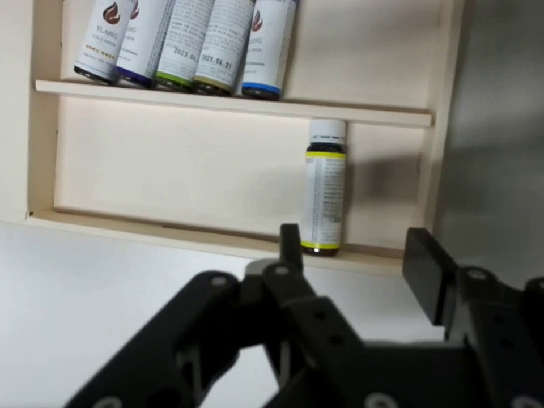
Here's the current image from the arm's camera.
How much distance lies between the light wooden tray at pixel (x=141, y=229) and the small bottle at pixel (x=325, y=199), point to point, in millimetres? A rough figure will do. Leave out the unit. 121
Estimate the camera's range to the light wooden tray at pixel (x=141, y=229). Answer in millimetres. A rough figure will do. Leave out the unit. 273
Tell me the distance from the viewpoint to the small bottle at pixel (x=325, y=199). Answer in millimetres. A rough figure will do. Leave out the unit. 252
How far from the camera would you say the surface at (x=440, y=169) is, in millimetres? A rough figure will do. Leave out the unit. 230
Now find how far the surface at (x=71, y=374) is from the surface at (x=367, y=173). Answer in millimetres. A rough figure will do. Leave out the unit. 258
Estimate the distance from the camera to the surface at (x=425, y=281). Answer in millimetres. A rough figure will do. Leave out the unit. 147
